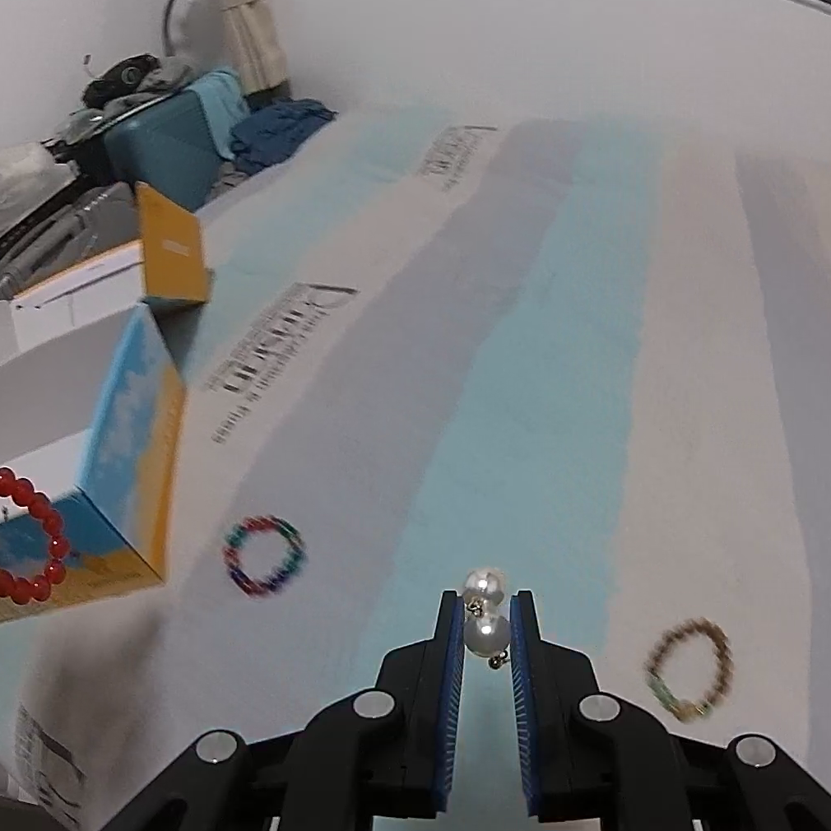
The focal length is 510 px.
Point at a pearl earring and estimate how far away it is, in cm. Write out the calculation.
Location: (485, 630)
Opposite edges: (484, 568), (487, 659)
Apparent size = √((487 - 484)² + (659 - 568)²) = 91 px
Real size ≈ 2.2 cm
Depth = focal length · real size / apparent size = 510 · 2.2 / 91 = 12.3 cm
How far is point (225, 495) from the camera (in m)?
0.376
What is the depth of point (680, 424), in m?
0.417
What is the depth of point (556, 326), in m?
0.504
